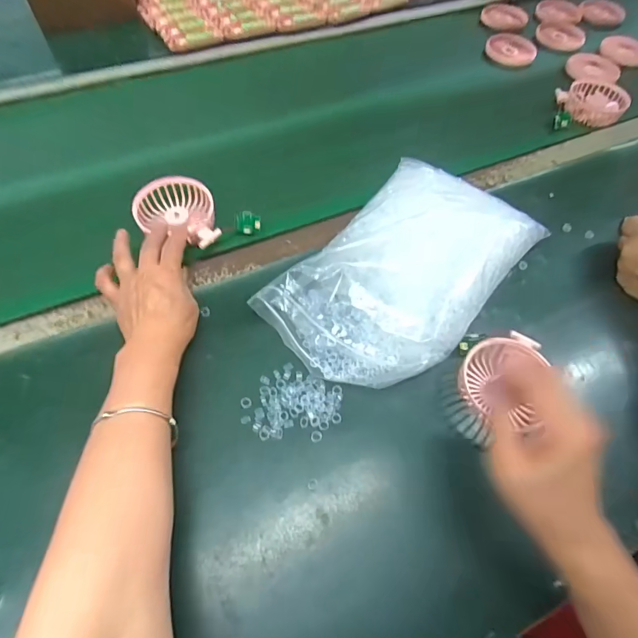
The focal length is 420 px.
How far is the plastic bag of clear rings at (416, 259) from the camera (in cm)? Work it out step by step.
Edges: (308, 369), (492, 195)
Actual span ≈ 26.9 cm
Span in the image = sqrt((492 - 308)^2 + (369 - 195)^2) = 253 px
Depth = focal length * actual span / span in the image = 420 * 26.9 / 253 = 44.7 cm
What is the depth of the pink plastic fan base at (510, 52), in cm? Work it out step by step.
Edges: (485, 45), (536, 55)
Actual span ≈ 9.7 cm
Span in the image = sqrt((536 - 485)^2 + (55 - 45)^2) = 52 px
Depth = focal length * actual span / span in the image = 420 * 9.7 / 52 = 78.3 cm
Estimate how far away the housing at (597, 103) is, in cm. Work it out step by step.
Edges: (555, 90), (627, 110)
Actual span ≈ 12.0 cm
Span in the image = sqrt((627 - 555)^2 + (110 - 90)^2) = 75 px
Depth = focal length * actual span / span in the image = 420 * 12.0 / 75 = 67.2 cm
